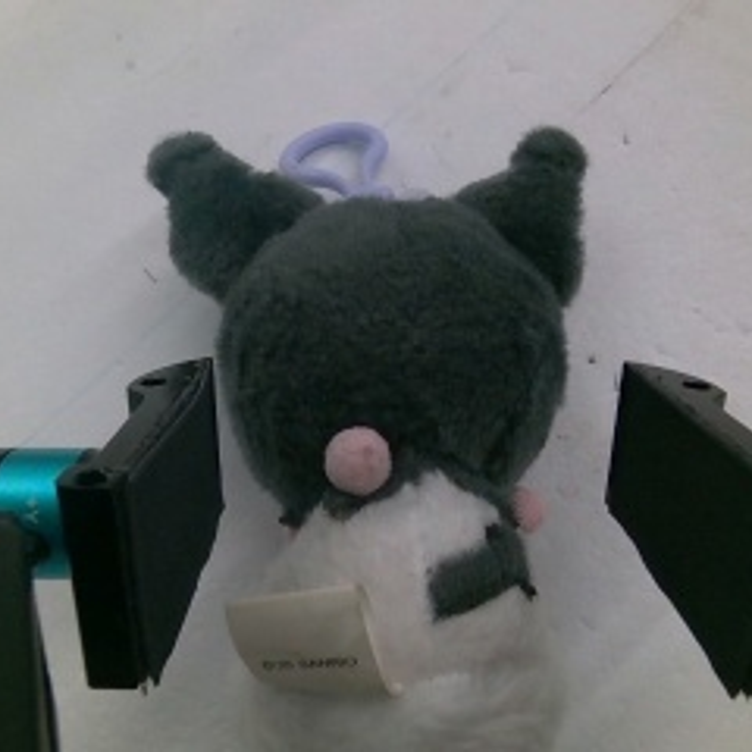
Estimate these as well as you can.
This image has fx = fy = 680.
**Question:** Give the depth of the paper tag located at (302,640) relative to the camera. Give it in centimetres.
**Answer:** 8.3 cm

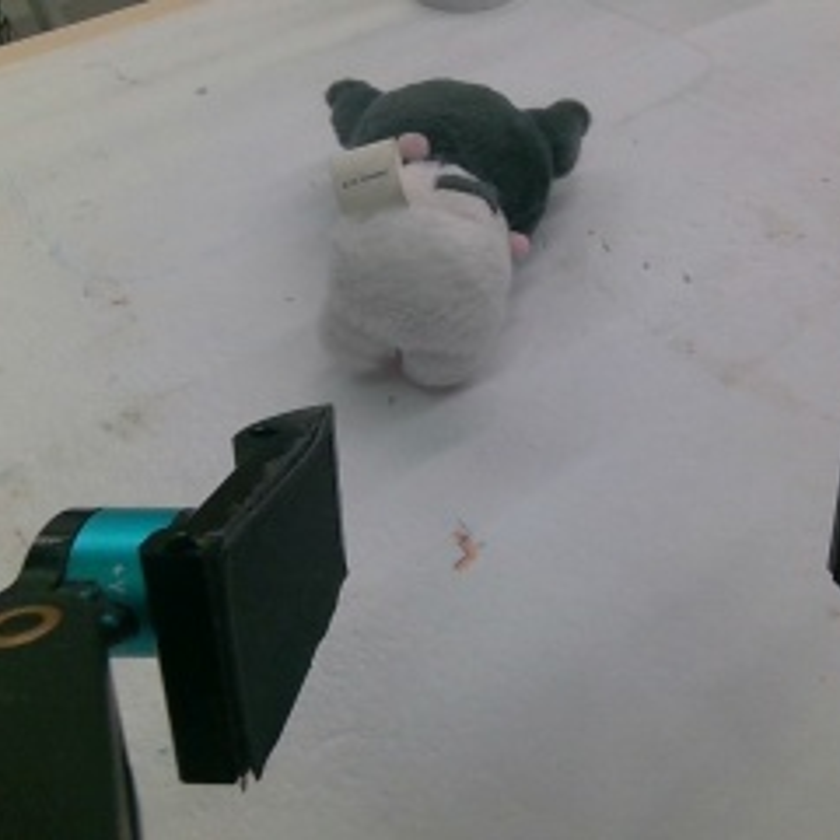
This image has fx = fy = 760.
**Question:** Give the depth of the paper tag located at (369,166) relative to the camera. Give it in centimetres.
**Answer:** 18.5 cm

